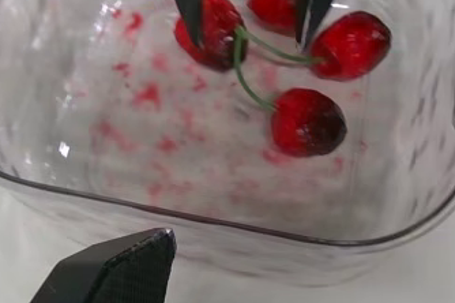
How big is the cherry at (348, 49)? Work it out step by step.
Real size: about 3.5 cm
Endpoints: (316, 74), (384, 23)
Size in pixels = sqrt((384 - 316)^2 + (74 - 23)^2) = 85 px
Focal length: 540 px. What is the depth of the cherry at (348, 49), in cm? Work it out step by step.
Distance = focal length * real size / size in pixels = 540 * 3.5 / 85 = 22.2 cm
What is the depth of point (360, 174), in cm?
22.1
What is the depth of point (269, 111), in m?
0.23
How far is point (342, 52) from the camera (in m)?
0.22
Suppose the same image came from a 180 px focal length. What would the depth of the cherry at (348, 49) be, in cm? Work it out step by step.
Distance = focal length * real size / size in pixels = 180 * 3.5 / 85 = 7.4 cm
